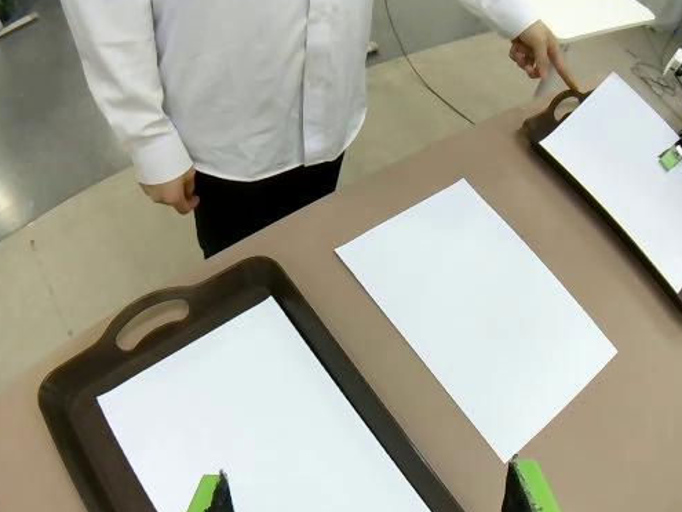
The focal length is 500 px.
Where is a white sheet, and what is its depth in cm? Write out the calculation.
Position in the image: (495, 325)
Edge pixels: (405, 212), (561, 407)
Size in the image = sqrt((561 - 405)^2 + (407 - 212)^2) = 250 px
Actual size: about 29.1 cm
Distance from the camera = focal length * actual size / size in the image = 500 * 29.1 / 250 = 58.2 cm
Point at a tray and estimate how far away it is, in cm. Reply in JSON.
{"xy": [115, 497], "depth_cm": 42.5}
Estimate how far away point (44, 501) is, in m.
0.418
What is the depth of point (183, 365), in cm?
48.3
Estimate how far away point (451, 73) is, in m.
2.109
